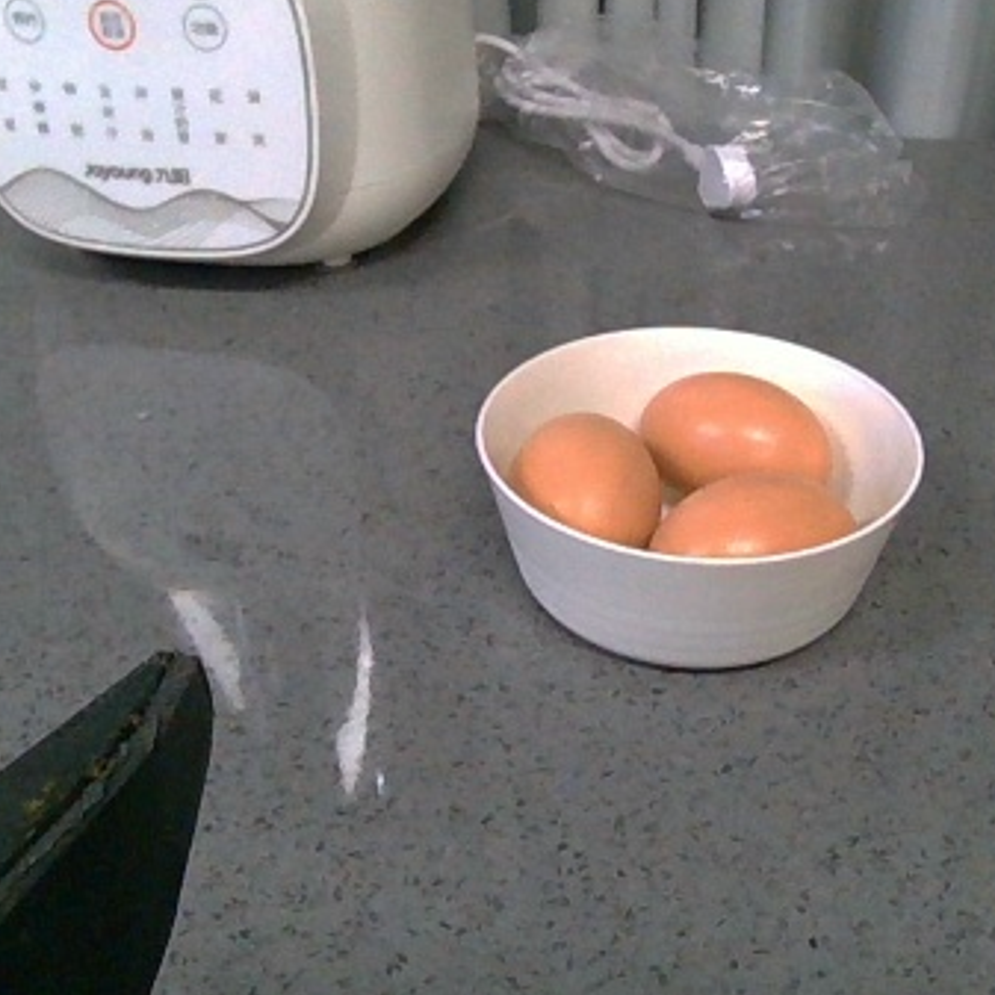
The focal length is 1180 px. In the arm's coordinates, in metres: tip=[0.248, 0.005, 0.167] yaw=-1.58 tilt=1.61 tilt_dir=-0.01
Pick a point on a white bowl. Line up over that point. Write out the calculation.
White bowl: at (701, 586)
Spot straight below the gripper: below the picture
Gap right in the picture ≈ 0.020 m
Gap up in the picture ≈ 0.146 m
Picture right, in the arm's axes = (cos(yaw), sin(yaw)) = (cos(-1.58), sin(-1.58)) = (-0.009, -1.000)
Picture up, in the arm's axes = (-sin(yaw), cos(yaw)) = (1.000, -0.009)
Move = gap right * picture right + gap up * picture up = 0.020 * (-0.009, -1.000) + 0.146 * (1.000, -0.009) = (0.146, -0.021) m
New position = tip + move = (0.248, 0.005) + (0.146, -0.021) = (0.394, -0.016) m
Length of the move = sqrt(0.146^2 + (-0.021)^2) = 0.148 m
Lined up before moving (within 0.02 m)? 0.148 >= 0.02, so no
